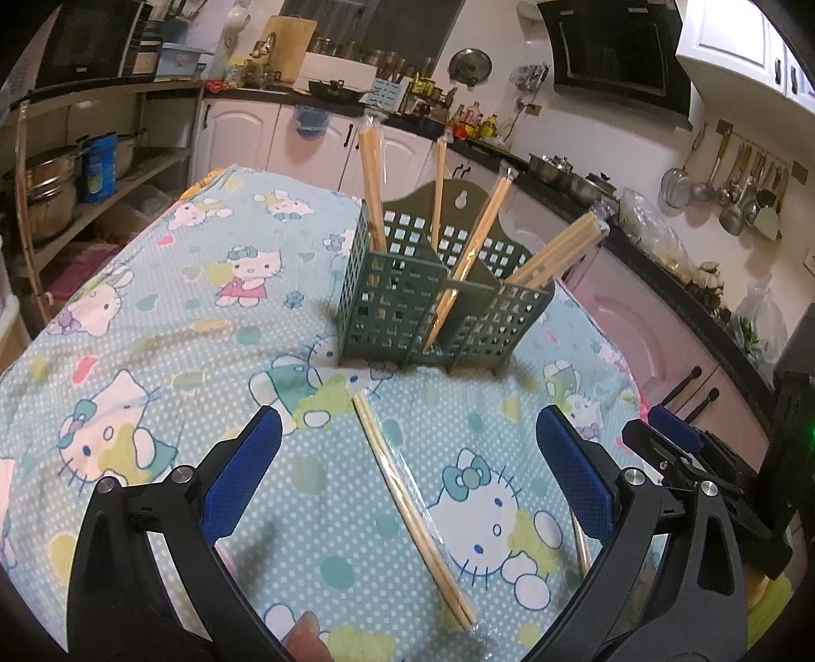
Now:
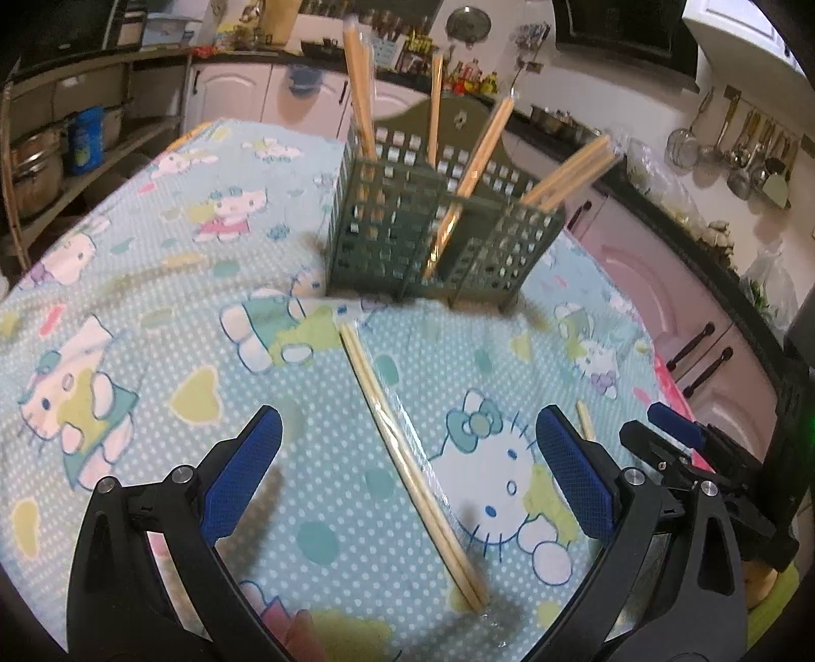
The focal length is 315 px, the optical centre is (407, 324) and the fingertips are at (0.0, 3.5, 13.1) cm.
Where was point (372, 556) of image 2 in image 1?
[381, 584]
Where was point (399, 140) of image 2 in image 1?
[405, 222]
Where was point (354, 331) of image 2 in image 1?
[364, 398]
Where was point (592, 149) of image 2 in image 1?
[580, 227]
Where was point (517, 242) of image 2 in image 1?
[509, 315]
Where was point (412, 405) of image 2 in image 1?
[414, 462]
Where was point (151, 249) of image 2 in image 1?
[175, 308]
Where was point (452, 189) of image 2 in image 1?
[452, 265]
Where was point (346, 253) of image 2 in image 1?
[357, 329]
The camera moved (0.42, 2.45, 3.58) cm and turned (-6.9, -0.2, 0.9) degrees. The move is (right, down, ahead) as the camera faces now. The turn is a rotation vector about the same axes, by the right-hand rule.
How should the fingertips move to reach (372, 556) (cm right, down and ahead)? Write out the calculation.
Match in image 1: (381, 584)
Lens distortion: too large to triangulate
Estimated depth ~ 11.8 cm
Right of the camera ~ -1.6 cm
Down from the camera ~ 10.9 cm
Offset = (right, down, depth) - fingertips = (-1.6, 10.9, 11.8) - (0.0, 3.5, 13.1) = (-1.6, 7.4, -1.3) cm
Would the fingertips close on that exact spot? no
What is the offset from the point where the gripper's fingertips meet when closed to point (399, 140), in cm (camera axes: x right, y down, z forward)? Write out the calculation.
Match in image 1: (405, 222)
Lens distortion: too large to triangulate
Estimated depth ~ 22.3 cm
Right of the camera ~ -0.6 cm
Down from the camera ~ -14.9 cm
Offset = (right, down, depth) - fingertips = (-0.6, -14.9, 22.3) - (0.0, 3.5, 13.1) = (-0.6, -18.4, 9.2) cm
Would the fingertips close on that exact spot? no
